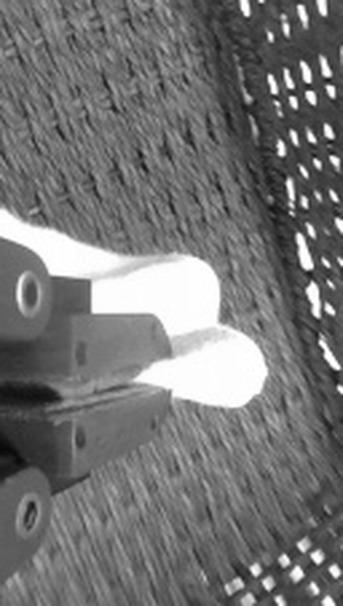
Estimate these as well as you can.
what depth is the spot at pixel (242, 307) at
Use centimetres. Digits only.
25.2
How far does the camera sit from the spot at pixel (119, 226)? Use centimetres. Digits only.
22.6
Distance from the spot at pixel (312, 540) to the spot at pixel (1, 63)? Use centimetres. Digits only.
23.8
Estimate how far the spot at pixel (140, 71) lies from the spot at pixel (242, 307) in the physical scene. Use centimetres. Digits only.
10.3
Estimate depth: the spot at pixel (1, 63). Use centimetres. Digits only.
20.0
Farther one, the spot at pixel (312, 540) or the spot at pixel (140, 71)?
spot at pixel (312, 540)
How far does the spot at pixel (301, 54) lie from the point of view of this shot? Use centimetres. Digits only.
20.9
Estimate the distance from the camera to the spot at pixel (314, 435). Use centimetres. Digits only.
27.8
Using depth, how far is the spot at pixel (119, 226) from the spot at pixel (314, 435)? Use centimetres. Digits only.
13.9
